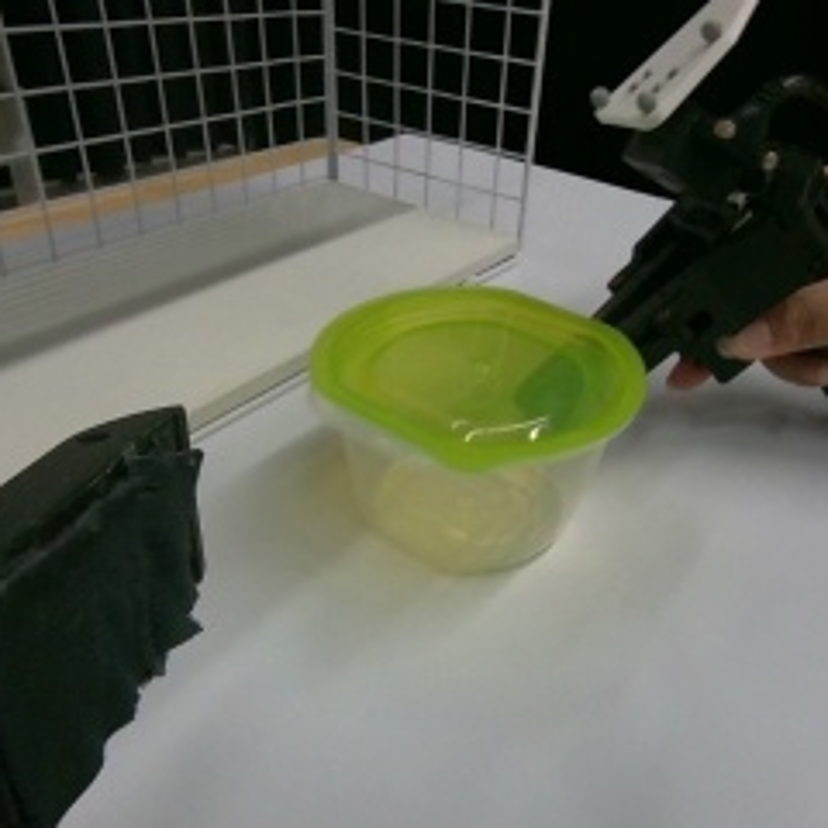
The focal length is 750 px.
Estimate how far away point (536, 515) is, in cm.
23.5
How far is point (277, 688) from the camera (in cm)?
20.4
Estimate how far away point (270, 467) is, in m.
0.282
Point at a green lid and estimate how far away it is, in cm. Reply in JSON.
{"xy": [501, 381], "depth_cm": 26.9}
